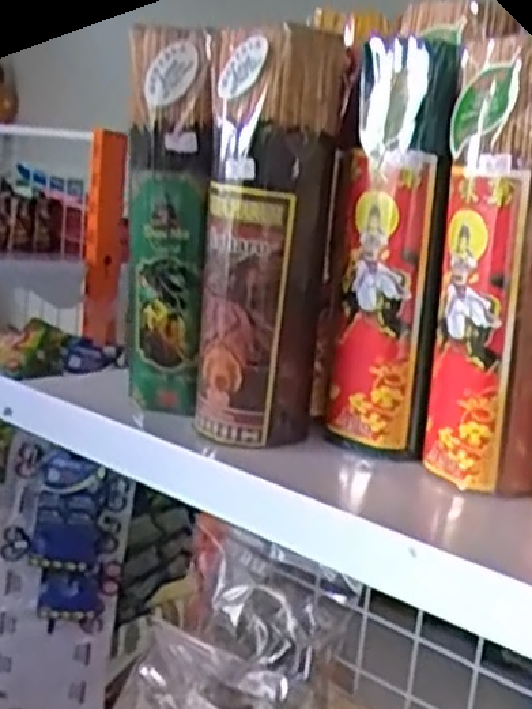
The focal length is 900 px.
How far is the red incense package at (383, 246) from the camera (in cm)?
62.7
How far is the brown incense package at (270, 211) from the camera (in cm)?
63.0
